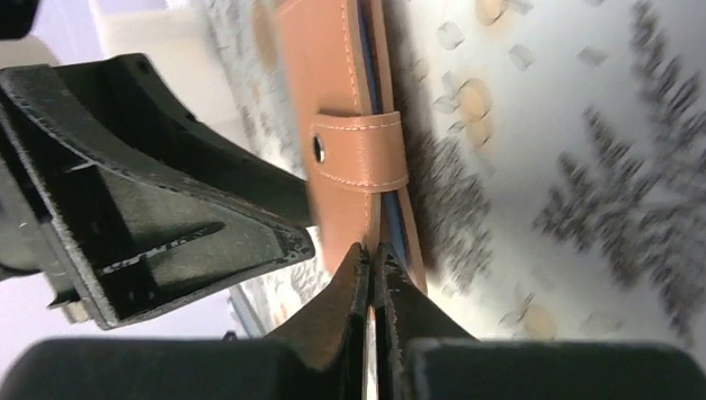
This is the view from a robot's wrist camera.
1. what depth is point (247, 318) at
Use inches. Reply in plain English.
Roughly 26.8 inches.
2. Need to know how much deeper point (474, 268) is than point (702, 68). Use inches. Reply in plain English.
Around 2.8 inches, I think.
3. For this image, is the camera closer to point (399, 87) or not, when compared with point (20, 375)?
no
